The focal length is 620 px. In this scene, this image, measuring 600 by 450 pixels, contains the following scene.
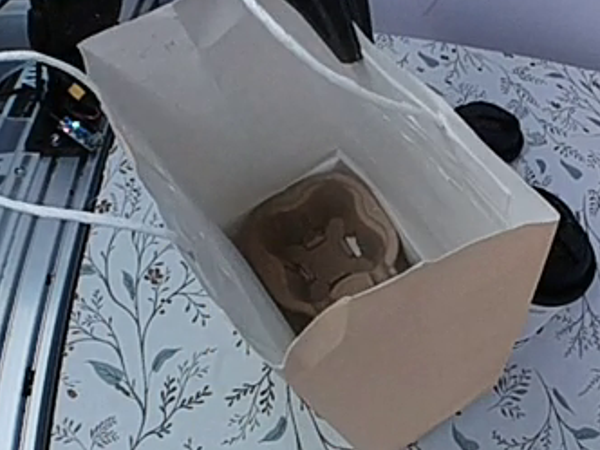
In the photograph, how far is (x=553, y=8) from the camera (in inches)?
31.05

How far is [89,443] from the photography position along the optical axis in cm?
41.3

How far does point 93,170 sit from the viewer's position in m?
0.58

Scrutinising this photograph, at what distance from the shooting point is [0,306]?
0.48 m

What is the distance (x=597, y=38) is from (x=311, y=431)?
723mm

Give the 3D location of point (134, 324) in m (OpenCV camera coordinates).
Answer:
(-0.134, 0.076, 0.478)

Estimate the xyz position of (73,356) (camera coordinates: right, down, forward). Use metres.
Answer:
(-0.180, 0.098, 0.455)

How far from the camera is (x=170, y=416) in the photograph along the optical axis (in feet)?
1.42

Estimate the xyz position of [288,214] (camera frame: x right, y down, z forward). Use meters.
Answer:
(-0.008, -0.007, 0.418)

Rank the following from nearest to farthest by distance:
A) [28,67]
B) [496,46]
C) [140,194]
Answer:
[140,194]
[28,67]
[496,46]

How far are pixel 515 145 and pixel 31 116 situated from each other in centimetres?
52.2

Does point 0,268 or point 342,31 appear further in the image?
point 0,268

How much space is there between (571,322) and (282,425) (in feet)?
0.92

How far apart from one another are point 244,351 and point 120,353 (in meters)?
0.10

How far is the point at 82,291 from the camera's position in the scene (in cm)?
49.2

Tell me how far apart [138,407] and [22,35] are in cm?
51.6

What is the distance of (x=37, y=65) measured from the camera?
612 millimetres

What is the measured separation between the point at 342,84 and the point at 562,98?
541 millimetres

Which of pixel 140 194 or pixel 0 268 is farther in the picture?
pixel 140 194

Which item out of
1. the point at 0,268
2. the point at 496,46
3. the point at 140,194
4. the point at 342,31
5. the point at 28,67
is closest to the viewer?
the point at 342,31

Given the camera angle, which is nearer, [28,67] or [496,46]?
[28,67]

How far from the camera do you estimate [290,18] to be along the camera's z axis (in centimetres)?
29.6

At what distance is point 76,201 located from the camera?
1.806 feet
